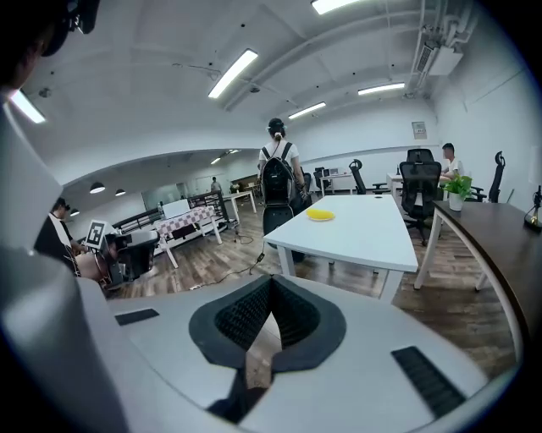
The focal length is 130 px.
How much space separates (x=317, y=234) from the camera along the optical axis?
0.549 metres

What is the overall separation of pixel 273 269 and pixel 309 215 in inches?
39.71

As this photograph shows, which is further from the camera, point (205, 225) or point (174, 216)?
point (205, 225)

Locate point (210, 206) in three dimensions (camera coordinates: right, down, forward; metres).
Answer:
(-1.135, -0.100, 2.199)

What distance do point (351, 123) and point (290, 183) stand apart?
14.397ft

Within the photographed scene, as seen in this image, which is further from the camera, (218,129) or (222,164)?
(222,164)

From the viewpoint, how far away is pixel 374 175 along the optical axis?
3.644m

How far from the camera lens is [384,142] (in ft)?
9.952

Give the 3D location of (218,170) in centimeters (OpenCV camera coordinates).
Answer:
(-240.8, -187.6, 533.6)

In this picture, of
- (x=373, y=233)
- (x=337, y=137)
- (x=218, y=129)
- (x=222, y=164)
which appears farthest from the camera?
(x=222, y=164)

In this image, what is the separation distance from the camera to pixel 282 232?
65.2 cm

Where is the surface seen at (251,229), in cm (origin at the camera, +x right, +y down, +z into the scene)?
(-46.9, 39.2, 284.6)

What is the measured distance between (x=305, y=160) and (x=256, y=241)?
4357mm

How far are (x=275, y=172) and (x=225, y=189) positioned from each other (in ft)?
15.460

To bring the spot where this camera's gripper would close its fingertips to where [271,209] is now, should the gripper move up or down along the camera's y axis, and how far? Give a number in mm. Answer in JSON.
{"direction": "up", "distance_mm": 85}

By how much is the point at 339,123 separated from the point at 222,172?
5099 mm

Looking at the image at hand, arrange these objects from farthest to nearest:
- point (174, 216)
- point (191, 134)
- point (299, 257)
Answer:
point (191, 134) > point (174, 216) > point (299, 257)

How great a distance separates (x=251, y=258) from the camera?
69.47 inches

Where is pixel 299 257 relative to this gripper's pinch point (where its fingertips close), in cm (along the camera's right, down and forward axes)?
(33.4, 50.5, 140.2)

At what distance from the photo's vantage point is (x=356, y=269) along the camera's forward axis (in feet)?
3.841

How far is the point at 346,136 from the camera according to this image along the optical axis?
3766 mm

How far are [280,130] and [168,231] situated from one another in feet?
6.889

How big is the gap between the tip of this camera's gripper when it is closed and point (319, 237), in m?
0.469

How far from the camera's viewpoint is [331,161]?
14.882ft

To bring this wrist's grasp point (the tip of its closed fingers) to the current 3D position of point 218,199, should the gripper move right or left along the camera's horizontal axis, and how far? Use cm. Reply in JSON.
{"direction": "left", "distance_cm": 153.0}

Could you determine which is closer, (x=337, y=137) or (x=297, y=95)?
(x=297, y=95)

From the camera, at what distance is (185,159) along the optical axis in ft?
16.115
